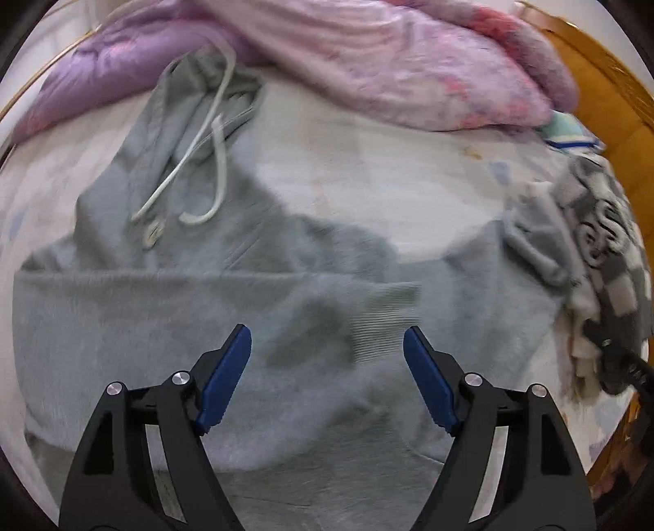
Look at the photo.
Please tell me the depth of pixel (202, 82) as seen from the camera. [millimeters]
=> 236 mm
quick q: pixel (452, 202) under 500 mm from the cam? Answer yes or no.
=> yes
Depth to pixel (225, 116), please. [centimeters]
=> 23.7 cm
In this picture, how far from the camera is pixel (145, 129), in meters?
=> 0.204 m
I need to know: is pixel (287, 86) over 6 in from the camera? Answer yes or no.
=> yes
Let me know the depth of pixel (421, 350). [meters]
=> 0.091 m
